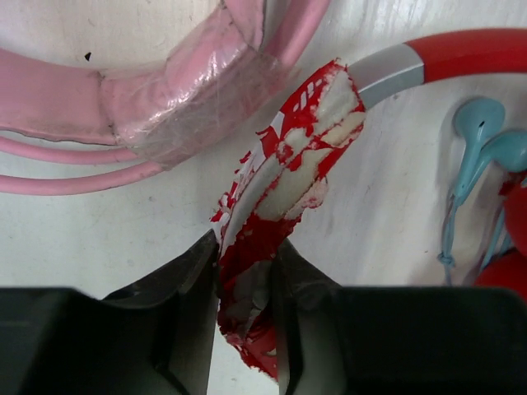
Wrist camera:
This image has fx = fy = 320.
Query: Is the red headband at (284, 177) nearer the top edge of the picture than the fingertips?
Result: yes
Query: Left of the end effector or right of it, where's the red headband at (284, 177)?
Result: right
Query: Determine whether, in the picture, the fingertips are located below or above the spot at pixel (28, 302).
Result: above
